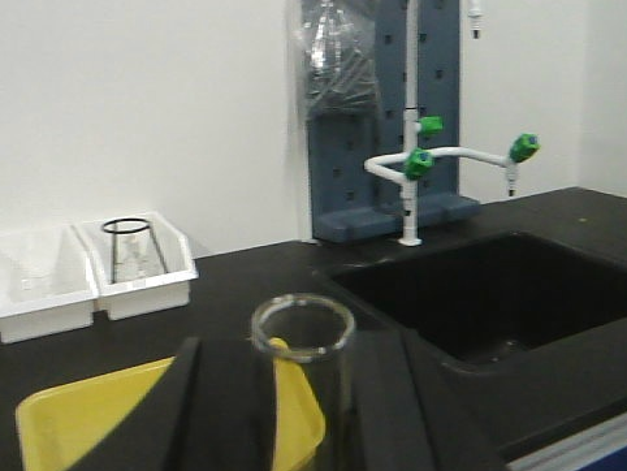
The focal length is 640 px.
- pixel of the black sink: [509, 294]
